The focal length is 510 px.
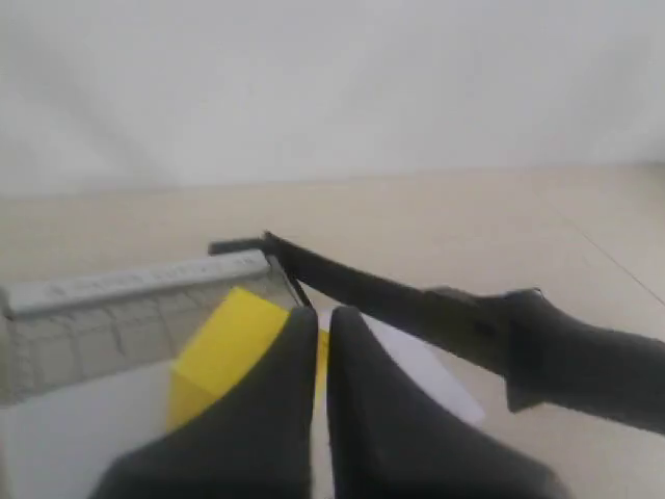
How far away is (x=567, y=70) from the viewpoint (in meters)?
0.595

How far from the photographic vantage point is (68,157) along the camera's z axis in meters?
0.415

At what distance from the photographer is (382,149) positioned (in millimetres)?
560

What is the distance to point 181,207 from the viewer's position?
1.601ft

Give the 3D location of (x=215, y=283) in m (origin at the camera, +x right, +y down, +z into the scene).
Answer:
(-0.081, 0.040, 0.360)

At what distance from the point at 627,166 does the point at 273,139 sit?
0.577 m

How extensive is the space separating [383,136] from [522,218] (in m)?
0.194

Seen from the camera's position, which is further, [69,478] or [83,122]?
[83,122]

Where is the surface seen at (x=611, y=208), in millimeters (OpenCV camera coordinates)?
(361, -23, 663)

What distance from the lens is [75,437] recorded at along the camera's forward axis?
26.8 cm

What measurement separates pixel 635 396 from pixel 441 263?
1.098 ft

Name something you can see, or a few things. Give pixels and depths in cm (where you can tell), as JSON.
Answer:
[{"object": "white paper", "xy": [421, 364], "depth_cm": 39.1}, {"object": "yellow cube", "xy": [223, 344]}, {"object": "grey gridded cutter board", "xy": [115, 313], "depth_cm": 32.8}, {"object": "cutter blade", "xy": [353, 284], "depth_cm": 31.3}]

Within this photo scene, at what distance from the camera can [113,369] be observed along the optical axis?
0.302 m

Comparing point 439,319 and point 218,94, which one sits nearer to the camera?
point 439,319

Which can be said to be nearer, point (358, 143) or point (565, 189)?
point (358, 143)

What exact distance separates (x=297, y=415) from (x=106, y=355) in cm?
27.5

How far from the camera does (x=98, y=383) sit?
0.964 feet

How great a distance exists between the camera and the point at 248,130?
1.551 feet
